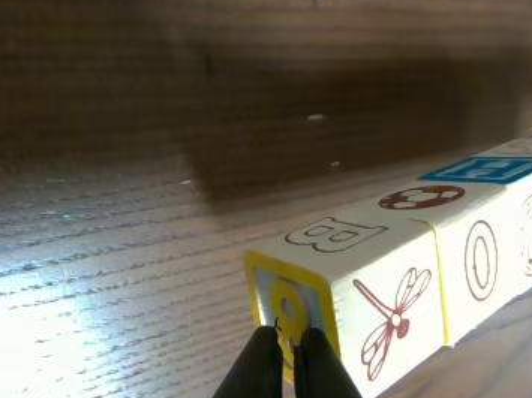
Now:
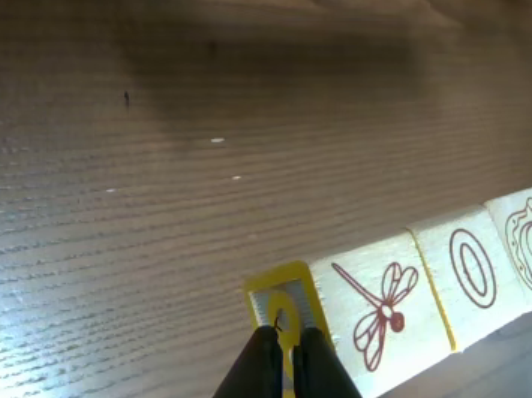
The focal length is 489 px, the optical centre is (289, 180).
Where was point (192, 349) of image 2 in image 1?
hidden
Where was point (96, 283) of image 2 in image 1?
[167, 296]
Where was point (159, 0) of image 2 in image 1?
out of view
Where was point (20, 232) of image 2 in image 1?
[77, 237]
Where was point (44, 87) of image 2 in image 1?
[106, 49]
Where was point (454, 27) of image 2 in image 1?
out of view
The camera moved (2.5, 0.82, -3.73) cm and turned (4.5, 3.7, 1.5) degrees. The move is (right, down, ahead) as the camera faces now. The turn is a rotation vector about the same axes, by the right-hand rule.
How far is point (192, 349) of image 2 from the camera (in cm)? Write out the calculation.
Match in image 1: hidden, so can't triangulate
Depth by eye ≈ 19.8 cm
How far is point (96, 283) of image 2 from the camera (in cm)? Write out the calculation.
Match in image 1: (167, 296)
Lens distortion: small
Without the rotation = (167, 296) rotated by (-4.5, -3.7, -1.5) degrees = (133, 344)
Parallax in y = 344 - 283 = 61 px
Pixels from centre = 344 - 180 = 164 px
Depth = (focal length × move down - pixels from centre × move ahead) / parallax = (489 × 0.82 - 164 × (-3.73)) / 61 = (400.98 - (-611.72)) / 61 = 1012.7 / 61 = 16.6 cm
